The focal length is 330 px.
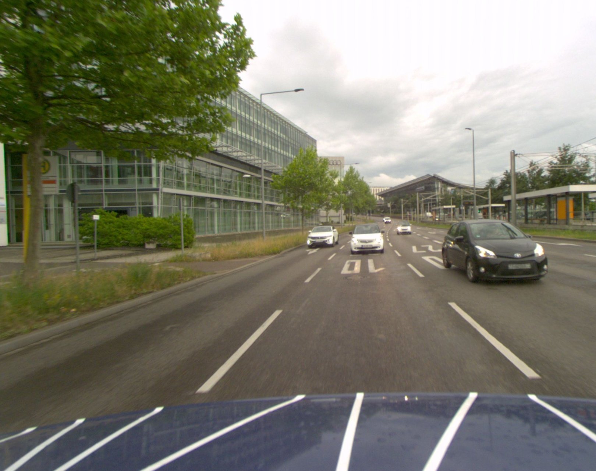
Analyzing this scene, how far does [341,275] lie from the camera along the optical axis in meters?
10.7

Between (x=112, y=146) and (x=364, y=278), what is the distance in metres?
7.76

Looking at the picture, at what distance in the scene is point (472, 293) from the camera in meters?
6.97

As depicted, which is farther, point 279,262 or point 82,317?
point 279,262

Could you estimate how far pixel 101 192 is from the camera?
31038 millimetres

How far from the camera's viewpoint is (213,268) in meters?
14.6

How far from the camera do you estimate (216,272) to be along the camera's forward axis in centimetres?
1354

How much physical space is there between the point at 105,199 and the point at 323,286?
1088 inches

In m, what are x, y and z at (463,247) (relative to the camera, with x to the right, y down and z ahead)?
(4.25, 0.32, 7.94)

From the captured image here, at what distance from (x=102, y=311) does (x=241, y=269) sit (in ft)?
22.4

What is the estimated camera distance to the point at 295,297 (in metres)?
8.00

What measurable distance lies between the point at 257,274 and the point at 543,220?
23388mm

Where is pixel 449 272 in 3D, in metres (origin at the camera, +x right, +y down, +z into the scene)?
(4.74, 1.15, 9.79)

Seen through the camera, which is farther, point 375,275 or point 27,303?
point 375,275

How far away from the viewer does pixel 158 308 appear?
8205 millimetres

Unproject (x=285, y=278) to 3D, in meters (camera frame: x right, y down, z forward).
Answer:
(-0.28, 1.38, 11.19)

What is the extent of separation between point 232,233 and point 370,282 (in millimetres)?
33178

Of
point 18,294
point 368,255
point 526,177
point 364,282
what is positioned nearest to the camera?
point 18,294

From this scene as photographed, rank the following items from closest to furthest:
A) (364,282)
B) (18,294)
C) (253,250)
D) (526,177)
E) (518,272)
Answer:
1. (518,272)
2. (18,294)
3. (364,282)
4. (253,250)
5. (526,177)

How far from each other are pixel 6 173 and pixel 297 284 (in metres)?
28.6

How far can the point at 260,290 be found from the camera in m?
9.30

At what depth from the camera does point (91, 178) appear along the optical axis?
102 ft

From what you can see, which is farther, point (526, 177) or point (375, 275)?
point (526, 177)
